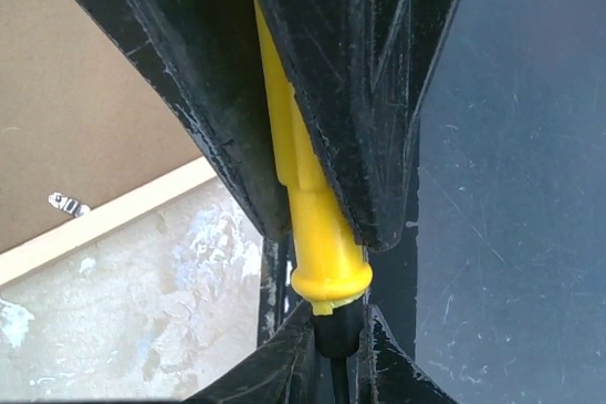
[request] Find the distance between the metal clip and the camera. In cm, please. No need to be exact. Tell me briefly.
[reply] The metal clip has a depth from the camera of 28 centimeters.
[request] How far must the arm move sideways so the gripper is aligned with the metal clip in cm? No need to be exact. Tell me briefly.
[reply] The left/right gap between the gripper fingers and the metal clip measures 17 centimeters left.
